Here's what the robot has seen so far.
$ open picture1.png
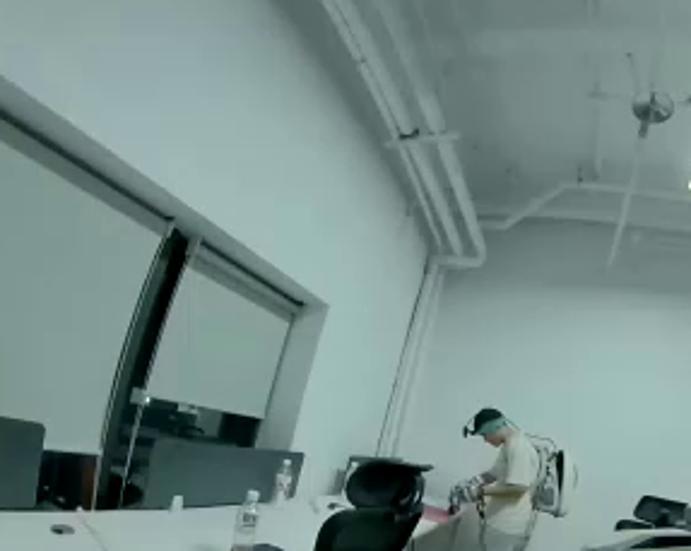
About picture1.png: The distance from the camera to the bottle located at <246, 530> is eighty-one centimetres.
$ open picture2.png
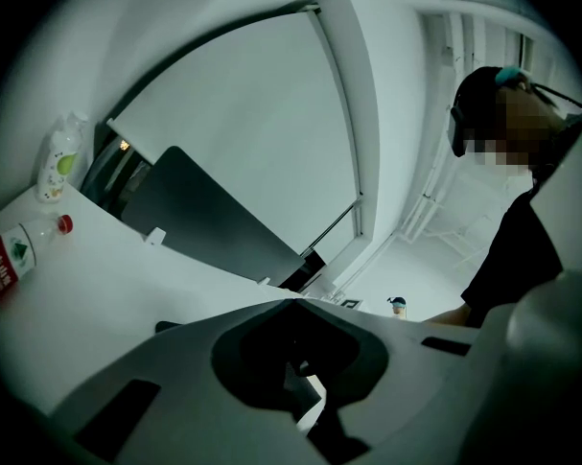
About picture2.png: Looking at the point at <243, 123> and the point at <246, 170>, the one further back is the point at <246, 170>.
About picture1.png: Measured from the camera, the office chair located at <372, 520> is eighty-two centimetres away.
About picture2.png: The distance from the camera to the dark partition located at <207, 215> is thirty-eight centimetres.
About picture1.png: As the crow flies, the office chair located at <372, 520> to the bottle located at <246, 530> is thirty-four centimetres.
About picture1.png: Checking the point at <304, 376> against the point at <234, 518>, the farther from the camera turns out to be the point at <304, 376>.
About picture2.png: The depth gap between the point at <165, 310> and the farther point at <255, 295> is thirty-nine centimetres.
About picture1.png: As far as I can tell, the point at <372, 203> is two hundred twenty-six centimetres from the camera.
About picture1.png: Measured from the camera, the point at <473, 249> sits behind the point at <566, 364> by sixty-one centimetres.
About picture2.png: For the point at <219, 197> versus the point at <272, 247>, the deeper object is the point at <272, 247>.
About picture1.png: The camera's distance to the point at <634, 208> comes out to two hundred fifty centimetres.
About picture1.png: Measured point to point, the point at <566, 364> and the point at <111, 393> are two hundred seventy-two centimetres apart.
